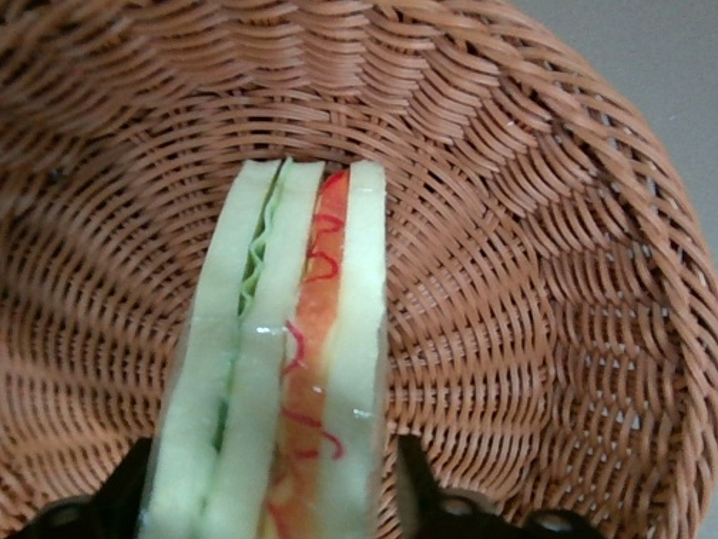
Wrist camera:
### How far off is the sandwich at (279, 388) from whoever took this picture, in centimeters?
approx. 13.2 cm

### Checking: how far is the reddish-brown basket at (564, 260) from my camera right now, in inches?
approx. 7.6 in

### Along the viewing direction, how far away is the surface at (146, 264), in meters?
approx. 0.199 m

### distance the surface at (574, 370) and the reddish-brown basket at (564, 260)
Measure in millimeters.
approx. 43 mm

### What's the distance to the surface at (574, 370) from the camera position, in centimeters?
approx. 20.6 cm

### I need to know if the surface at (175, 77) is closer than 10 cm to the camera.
no

